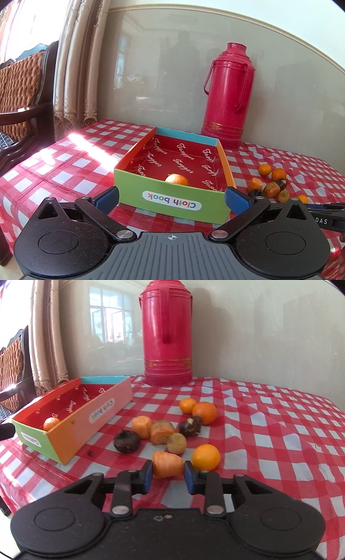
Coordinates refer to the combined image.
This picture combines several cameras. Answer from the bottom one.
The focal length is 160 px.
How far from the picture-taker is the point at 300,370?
419mm

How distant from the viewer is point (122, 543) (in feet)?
0.13

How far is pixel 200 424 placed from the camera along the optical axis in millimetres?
238

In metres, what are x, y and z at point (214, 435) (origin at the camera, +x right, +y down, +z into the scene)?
(0.071, 0.015, 0.243)

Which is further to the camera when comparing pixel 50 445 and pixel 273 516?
pixel 50 445

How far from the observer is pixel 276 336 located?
1.297 ft

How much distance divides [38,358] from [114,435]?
666 mm

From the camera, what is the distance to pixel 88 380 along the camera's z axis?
0.39 m

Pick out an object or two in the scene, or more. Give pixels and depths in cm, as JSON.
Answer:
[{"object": "orange chunk", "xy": [167, 465], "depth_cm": 13.2}, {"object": "tablecloth", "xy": [269, 431], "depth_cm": 24.8}]

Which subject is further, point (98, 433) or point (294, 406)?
point (294, 406)

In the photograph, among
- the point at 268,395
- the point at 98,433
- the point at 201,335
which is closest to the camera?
the point at 98,433

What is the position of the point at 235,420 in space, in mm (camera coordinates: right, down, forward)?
(122, -10, 276)

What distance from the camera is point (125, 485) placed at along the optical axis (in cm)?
7.7

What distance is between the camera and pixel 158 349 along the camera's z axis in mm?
401

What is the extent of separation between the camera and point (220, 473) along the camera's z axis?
0.574ft

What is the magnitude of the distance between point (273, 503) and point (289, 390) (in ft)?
1.86

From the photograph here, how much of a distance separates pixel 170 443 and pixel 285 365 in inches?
21.14

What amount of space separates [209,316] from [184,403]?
374mm
